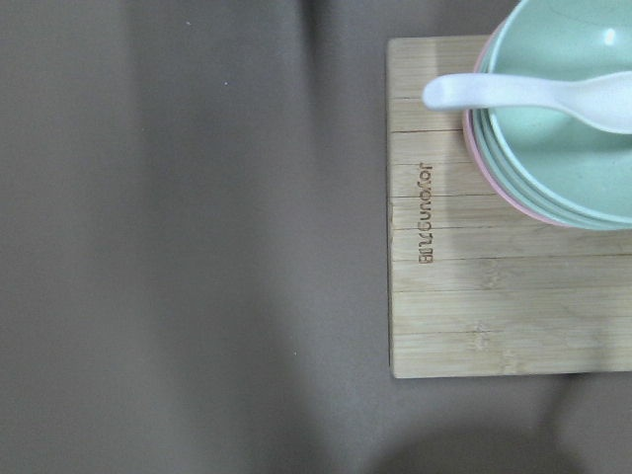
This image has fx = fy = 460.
pixel (x=91, y=335) depth: 344 millimeters
pixel (x=268, y=112) range from camera: 330 millimeters
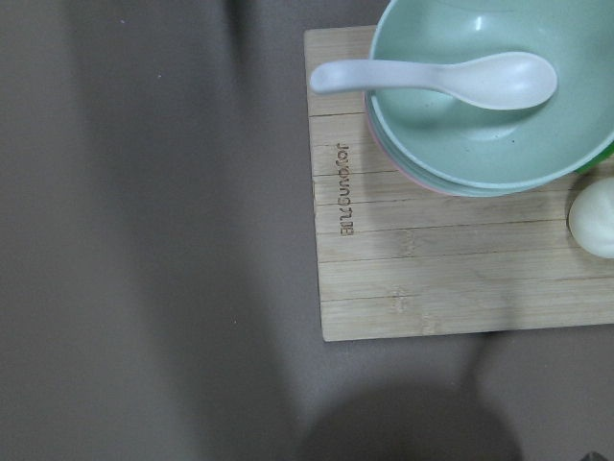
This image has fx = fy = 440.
pixel (x=90, y=376) depth: 372 millimeters
pixel (x=359, y=121) range from camera: 338 millimeters
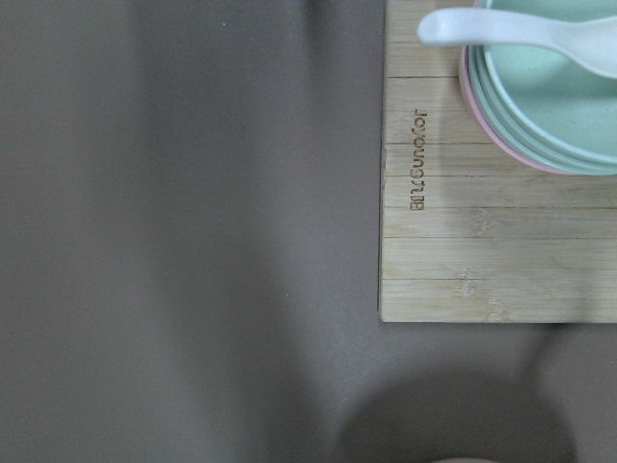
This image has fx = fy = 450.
pixel (x=366, y=245) depth: 339 millimeters
pixel (x=503, y=173) range from camera: 316 millimeters
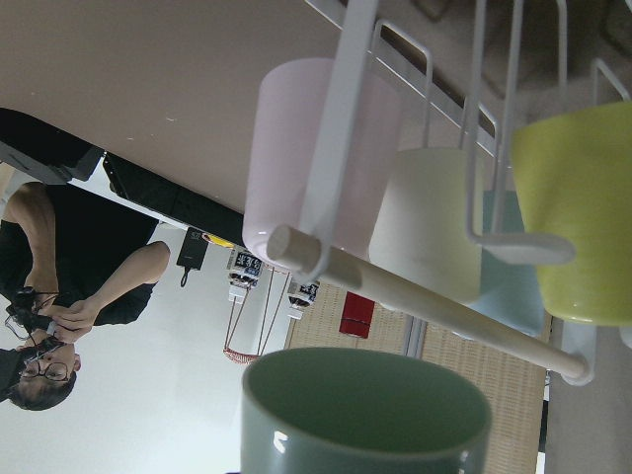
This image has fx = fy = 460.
pixel (x=290, y=214) depth: 184 millimeters
pixel (x=235, y=222) range from camera: 730 millimeters
